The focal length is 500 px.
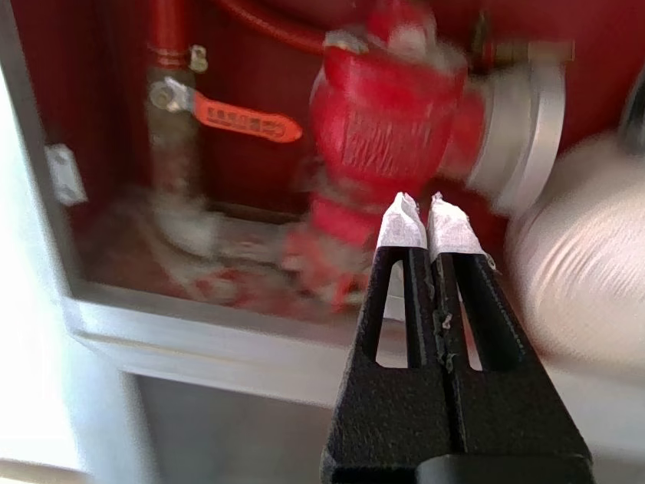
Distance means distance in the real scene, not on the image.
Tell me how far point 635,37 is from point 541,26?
7.3 cm

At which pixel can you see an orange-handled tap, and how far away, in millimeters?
[238,120], 324 millimeters

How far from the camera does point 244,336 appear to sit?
0.374 m

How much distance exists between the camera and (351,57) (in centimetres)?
29.4

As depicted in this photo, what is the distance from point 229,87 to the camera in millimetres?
432

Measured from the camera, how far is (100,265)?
1.370 ft

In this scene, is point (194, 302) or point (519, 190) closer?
point (519, 190)

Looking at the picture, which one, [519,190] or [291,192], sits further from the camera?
[291,192]

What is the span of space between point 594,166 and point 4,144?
37.8 cm

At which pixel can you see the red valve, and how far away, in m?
(387, 118), 0.294 m

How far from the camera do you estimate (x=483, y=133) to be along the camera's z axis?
0.989 ft

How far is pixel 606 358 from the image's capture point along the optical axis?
0.363 m

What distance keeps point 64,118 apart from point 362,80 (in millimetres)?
199

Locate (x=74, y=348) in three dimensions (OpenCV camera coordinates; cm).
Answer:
(-19.3, 8.4, 41.3)

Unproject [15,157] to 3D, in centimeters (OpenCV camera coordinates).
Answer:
(-17.4, -4.9, 30.2)

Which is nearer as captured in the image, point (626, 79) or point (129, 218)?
point (626, 79)

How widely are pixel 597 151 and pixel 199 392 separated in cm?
37.5

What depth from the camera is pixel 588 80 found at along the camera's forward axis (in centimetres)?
36.7

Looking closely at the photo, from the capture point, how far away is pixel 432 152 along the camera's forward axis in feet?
1.004
